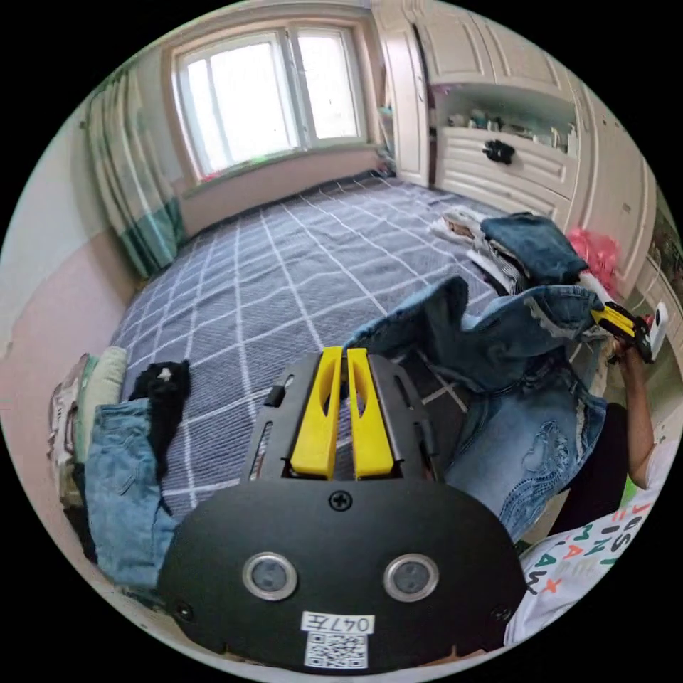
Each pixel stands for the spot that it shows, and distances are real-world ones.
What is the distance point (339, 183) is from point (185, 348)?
170.5cm

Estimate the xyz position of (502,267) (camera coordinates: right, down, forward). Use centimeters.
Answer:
(43.8, -22.3, 42.9)

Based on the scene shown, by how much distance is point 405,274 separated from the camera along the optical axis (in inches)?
22.51

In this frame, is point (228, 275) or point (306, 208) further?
point (306, 208)

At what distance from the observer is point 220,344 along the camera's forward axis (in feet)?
1.523

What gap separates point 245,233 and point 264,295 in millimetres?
743

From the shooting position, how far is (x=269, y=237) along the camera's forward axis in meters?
0.873

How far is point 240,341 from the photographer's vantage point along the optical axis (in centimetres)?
46.4

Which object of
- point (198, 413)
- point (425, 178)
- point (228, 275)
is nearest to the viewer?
point (198, 413)

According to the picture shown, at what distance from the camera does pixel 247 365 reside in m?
0.419

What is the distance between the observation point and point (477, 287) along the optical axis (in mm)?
512

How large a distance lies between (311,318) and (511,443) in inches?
19.92

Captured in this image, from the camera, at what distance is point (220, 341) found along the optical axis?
18.61 inches

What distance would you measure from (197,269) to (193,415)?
2.701ft

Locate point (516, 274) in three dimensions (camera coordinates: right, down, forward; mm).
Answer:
(442, -188, 384)

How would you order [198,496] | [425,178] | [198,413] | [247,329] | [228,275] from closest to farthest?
[198,496] → [198,413] → [247,329] → [228,275] → [425,178]

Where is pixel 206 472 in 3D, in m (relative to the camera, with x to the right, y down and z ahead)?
(-0.261, 0.235, 0.280)

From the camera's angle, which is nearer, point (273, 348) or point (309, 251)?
point (273, 348)

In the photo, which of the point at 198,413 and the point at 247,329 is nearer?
the point at 198,413

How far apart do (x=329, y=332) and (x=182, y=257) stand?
1.335 metres

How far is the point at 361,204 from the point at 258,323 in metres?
1.038

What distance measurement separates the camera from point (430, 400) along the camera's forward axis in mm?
336

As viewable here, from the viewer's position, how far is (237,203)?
1.171 m
